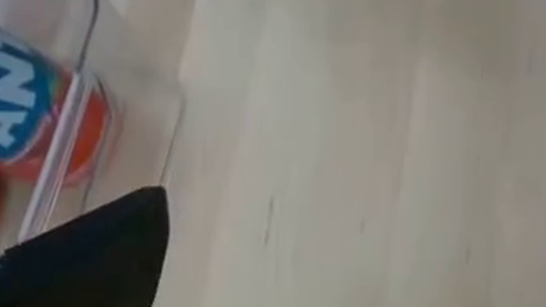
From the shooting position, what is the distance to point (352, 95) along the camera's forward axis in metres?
0.309

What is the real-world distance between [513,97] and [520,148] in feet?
0.089

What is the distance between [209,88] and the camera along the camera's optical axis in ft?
1.097

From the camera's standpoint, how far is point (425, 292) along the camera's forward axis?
0.900ft

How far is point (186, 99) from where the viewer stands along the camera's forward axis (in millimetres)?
337

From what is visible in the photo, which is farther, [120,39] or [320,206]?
[120,39]

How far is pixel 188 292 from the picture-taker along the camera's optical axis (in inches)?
12.14

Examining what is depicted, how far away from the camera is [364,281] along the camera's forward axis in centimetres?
28.4

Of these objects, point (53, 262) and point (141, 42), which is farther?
point (141, 42)

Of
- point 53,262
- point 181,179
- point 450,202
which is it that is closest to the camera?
point 53,262

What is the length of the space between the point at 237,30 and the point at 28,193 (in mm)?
159

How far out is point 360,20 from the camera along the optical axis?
12.53 inches

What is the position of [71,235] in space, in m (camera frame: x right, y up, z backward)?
(-0.029, -0.012, -0.084)

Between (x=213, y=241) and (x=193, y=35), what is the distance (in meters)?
0.125

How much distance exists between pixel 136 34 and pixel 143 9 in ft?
0.057

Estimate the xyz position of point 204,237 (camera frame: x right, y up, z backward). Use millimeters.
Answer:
(-36, -45, -313)

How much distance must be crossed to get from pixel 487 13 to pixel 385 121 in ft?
0.269

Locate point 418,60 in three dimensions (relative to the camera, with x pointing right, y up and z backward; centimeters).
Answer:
(7.9, 5.1, -30.3)

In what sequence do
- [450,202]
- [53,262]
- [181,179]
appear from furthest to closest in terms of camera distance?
[181,179]
[450,202]
[53,262]

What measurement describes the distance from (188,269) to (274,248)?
49 millimetres

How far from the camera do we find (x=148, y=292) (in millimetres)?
102

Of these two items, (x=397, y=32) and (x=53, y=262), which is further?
(x=397, y=32)

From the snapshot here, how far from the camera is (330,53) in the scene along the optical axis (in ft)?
1.045
